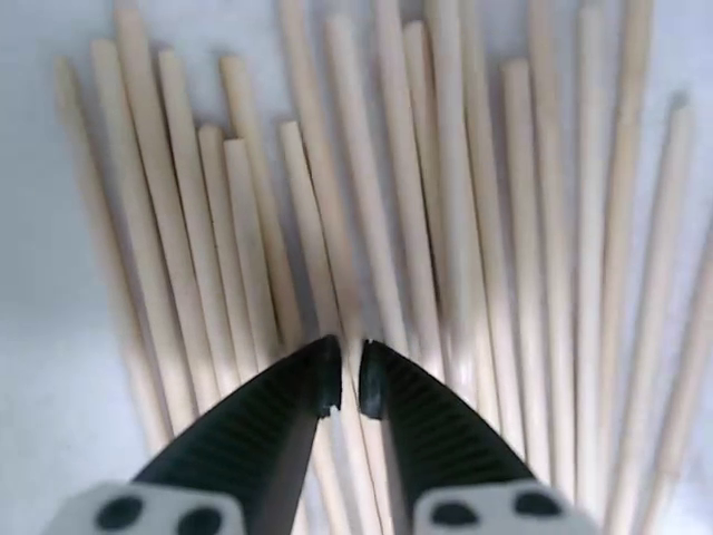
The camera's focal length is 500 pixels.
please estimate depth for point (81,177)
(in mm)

about 113mm

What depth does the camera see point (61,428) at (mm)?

about 132mm

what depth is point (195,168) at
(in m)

about 0.115m

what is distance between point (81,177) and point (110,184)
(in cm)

about 0.6cm

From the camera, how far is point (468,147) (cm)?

about 12.0cm

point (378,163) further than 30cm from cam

no

